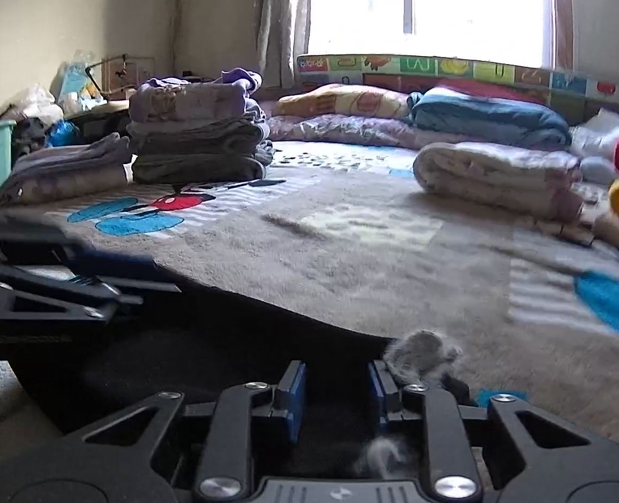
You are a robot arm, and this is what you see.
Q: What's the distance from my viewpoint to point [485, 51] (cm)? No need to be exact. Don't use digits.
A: one hundred fifty-four centimetres
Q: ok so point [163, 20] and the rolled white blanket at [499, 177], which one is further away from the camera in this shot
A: point [163, 20]
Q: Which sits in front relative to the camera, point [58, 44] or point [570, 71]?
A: point [570, 71]
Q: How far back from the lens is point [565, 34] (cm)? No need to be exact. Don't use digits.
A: one hundred twenty-nine centimetres
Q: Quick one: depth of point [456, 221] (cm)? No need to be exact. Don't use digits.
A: forty-three centimetres
